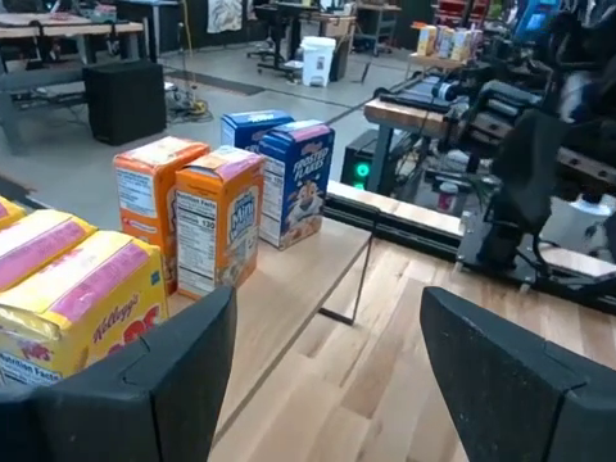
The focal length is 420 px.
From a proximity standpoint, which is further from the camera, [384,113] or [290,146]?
[384,113]

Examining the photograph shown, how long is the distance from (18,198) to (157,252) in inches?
109.41

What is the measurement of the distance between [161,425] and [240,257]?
307 millimetres

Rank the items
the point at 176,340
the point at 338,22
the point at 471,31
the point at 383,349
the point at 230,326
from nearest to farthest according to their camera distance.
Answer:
the point at 176,340 < the point at 230,326 < the point at 383,349 < the point at 471,31 < the point at 338,22

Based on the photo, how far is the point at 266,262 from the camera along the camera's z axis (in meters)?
0.426

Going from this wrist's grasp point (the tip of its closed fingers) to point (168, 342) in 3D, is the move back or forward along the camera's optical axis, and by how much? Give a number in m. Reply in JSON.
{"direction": "back", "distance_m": 0.038}

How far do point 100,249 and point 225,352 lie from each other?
141 millimetres

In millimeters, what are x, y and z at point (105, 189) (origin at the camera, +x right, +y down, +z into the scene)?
(-1313, -271, 2654)

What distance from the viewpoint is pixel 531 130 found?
0.934 feet

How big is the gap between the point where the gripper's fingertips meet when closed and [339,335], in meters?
0.464

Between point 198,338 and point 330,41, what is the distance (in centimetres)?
617.6

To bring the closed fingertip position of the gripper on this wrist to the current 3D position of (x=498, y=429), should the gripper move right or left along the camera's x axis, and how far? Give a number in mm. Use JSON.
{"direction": "right", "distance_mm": 27}

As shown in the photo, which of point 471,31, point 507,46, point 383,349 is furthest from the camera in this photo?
point 471,31

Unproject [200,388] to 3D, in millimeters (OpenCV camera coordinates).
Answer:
(-20, 30, 77)

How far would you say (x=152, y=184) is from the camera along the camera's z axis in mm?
308

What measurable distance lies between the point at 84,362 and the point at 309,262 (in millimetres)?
276

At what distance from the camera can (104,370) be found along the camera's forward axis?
0.204 feet

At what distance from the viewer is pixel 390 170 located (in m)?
2.166

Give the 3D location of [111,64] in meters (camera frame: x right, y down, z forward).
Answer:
(-1.566, -1.319, 3.245)

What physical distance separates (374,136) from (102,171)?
74.37 inches

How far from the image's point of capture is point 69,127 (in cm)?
354.2

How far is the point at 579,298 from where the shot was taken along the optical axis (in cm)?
67.4

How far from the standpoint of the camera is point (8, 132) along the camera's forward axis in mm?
3031

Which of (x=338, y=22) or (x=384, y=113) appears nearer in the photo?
(x=384, y=113)

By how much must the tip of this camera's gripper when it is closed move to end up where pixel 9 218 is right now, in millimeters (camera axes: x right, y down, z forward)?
(-177, -27, 120)

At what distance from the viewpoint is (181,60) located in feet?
17.386
